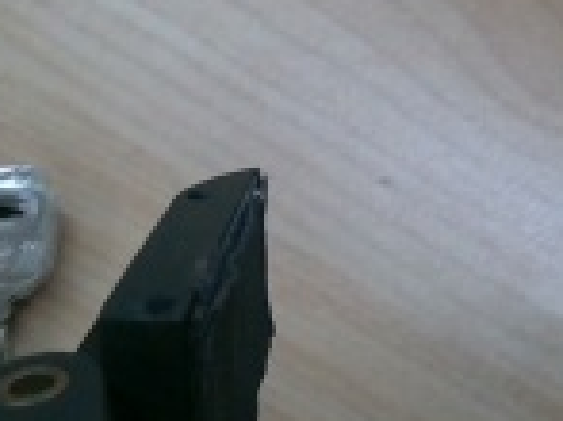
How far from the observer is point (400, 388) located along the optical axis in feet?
0.48

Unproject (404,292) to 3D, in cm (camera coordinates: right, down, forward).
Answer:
(2.3, 1.5, 15.0)

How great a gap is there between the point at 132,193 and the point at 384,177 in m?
0.05

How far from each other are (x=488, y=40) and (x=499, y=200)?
3.3 centimetres

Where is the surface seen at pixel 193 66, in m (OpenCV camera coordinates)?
(-0.017, -0.029, 0.169)

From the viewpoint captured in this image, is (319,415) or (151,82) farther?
(151,82)

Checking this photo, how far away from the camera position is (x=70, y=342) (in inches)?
6.29

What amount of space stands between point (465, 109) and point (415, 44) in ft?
0.06

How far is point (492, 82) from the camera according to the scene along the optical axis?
15.6 centimetres

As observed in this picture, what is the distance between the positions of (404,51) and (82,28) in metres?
0.07

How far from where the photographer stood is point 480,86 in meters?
0.16

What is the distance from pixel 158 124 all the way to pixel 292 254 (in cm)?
3.8

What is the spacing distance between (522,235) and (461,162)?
0.02 meters

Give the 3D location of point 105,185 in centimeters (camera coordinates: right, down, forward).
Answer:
(-3.3, -0.5, 16.7)

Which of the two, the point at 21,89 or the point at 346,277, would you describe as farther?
the point at 21,89

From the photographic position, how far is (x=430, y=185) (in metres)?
0.15

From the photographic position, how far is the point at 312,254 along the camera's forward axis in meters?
0.15

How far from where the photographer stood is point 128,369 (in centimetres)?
7.3

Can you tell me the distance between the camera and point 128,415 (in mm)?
74

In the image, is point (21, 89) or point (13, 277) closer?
point (13, 277)

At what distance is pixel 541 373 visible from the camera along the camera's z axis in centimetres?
14.2
